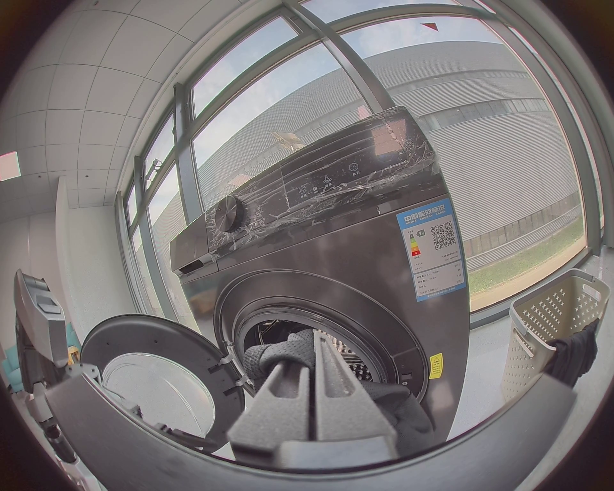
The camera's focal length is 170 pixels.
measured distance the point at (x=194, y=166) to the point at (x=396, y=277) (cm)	177
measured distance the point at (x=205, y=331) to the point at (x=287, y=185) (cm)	43
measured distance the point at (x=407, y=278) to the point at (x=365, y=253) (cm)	6
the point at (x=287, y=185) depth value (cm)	21
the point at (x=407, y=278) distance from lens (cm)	18
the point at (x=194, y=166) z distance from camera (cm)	127
